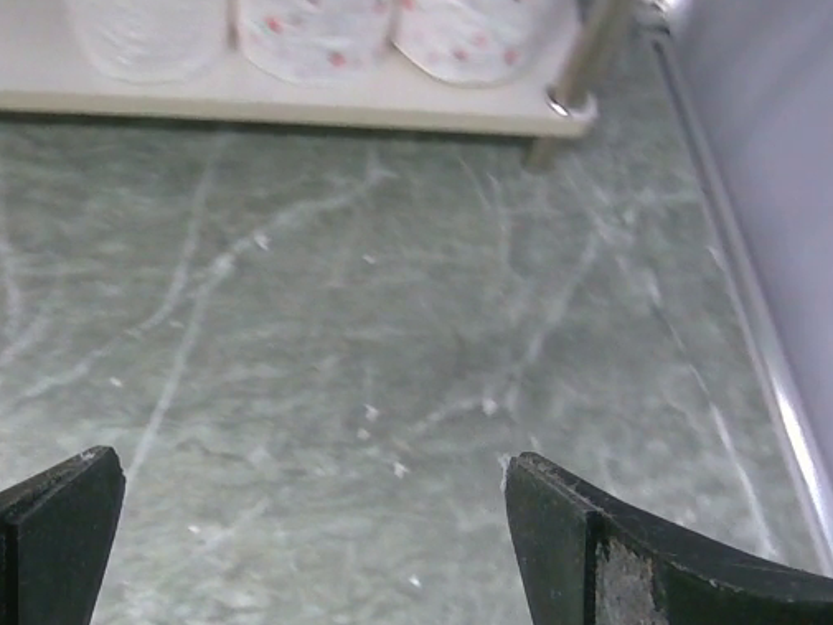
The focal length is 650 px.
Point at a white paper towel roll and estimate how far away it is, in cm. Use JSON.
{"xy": [302, 37], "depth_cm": 39.7}
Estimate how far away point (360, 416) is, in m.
0.417
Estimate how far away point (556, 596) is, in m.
0.119
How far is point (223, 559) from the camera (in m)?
0.378
